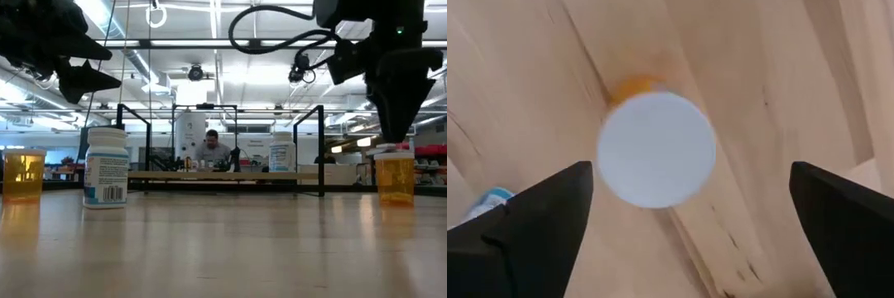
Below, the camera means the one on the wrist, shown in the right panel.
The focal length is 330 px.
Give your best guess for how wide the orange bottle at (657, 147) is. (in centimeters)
It measures about 4.7 centimetres.
